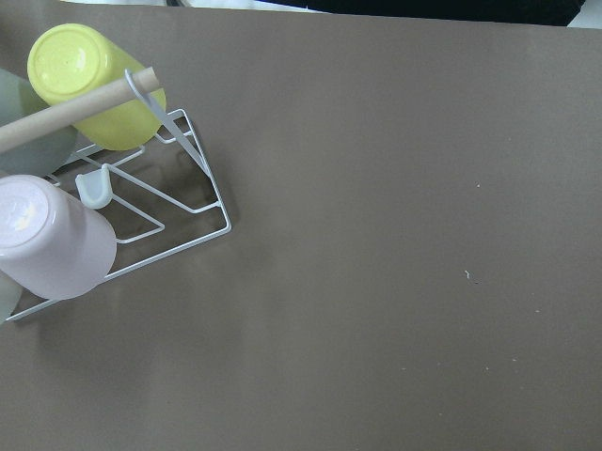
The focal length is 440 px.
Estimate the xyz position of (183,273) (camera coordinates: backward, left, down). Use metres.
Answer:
(-0.414, 0.111, 0.044)

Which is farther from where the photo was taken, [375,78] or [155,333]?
[375,78]

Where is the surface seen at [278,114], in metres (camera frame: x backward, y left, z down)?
(-0.439, 0.023, -0.114)

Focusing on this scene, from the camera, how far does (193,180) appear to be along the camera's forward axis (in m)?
0.428

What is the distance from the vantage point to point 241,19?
46.0 cm

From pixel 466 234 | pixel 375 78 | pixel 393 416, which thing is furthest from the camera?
pixel 375 78

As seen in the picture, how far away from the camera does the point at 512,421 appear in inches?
15.02

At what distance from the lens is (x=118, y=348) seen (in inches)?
15.89

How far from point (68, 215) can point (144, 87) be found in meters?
0.095

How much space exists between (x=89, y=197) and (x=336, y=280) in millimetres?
226

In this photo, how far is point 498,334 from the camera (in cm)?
39.5

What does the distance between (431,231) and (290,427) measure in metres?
0.219

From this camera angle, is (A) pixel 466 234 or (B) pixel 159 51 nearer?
(A) pixel 466 234

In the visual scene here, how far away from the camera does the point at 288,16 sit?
45.8cm

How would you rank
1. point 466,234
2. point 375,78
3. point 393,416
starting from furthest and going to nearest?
point 375,78 → point 466,234 → point 393,416

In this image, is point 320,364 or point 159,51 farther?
point 159,51

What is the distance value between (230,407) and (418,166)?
28.4 cm

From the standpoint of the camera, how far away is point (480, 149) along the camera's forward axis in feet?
1.398

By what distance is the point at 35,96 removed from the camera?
0.306 meters

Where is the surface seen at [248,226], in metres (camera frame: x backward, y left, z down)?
(-0.420, 0.051, -0.001)

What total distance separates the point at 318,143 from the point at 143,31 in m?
0.223

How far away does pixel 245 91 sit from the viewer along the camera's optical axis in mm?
445

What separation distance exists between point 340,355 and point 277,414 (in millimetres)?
76
